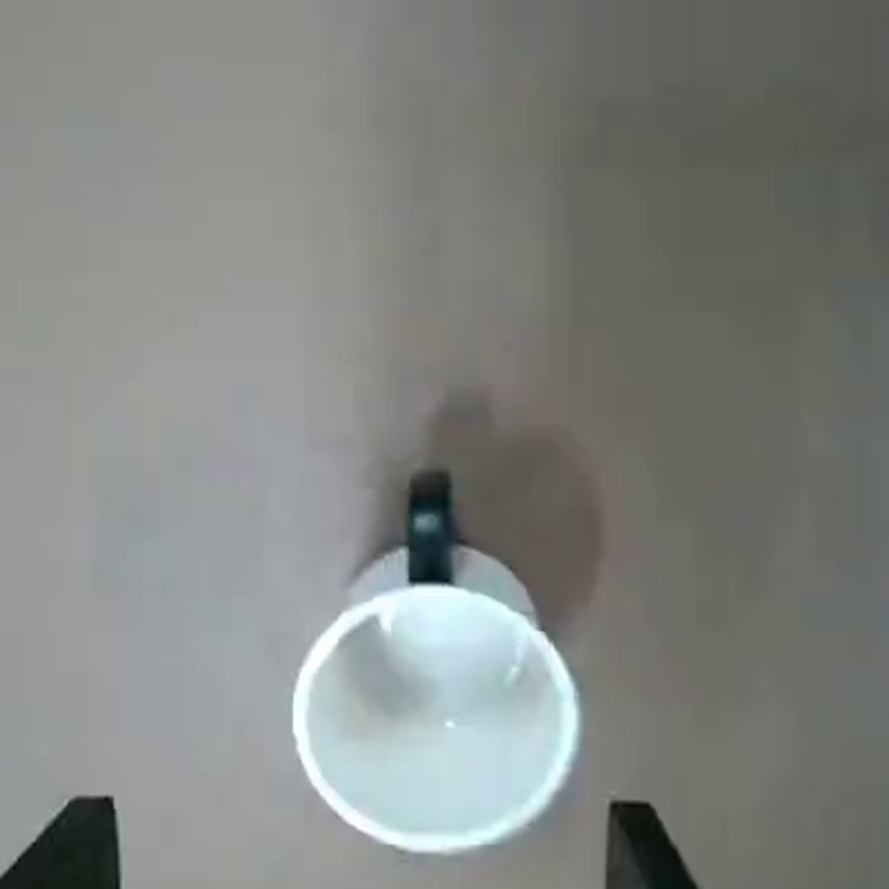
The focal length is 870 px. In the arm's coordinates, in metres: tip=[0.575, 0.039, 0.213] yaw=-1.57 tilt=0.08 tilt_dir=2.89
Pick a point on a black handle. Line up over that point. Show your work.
Black handle: at (432, 534)
Where the gripper would land: (402, 605)
Error right in the picture ≈ 0.010 m
Error up in the picture ≈ 0.023 m
Picture right, in the arm's axes = (cos(yaw), sin(yaw)) = (cos(-1.57), sin(-1.57)) = (0.001, -1.000)
Picture up, in the arm's axes = (-sin(yaw), cos(yaw)) = (1.000, 0.001)
Move = error right × picture right + error up × picture up = 0.010 × (0.001, -1.000) + 0.023 × (1.000, 0.001) = (0.023, -0.010) m
Goal = tip + move = (0.575, 0.039) + (0.023, -0.010) = (0.598, 0.029) m
Length of the move = √(0.023² + (-0.010)²) = 0.025 m
Already lined up (within 0.02 m)? 0.025 ≥ 0.02, so no
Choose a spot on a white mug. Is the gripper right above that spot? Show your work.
White mug: at (436, 723)
Where the gripper would land: (402, 605)
Error right in the picture ≈ 0.011 m
Error up in the picture ≈ -0.074 m
Picture right, in the arm's axes = (cos(yaw), sin(yaw)) = (cos(-1.57), sin(-1.57)) = (0.001, -1.000)
Picture up, in the arm's axes = (-sin(yaw), cos(yaw)) = (1.000, 0.001)
Move = error right × picture right + error up × picture up = 0.011 × (0.001, -1.000) + (-0.074) × (1.000, 0.001) = (-0.074, -0.011) m
Goal = tip + move = (0.575, 0.039) + (-0.074, -0.011) = (0.501, 0.028) m
Length of the move = √((-0.074)² + (-0.011)²) = 0.075 m
Lined up (within 0.02 m)? 0.075 ≥ 0.02, so no
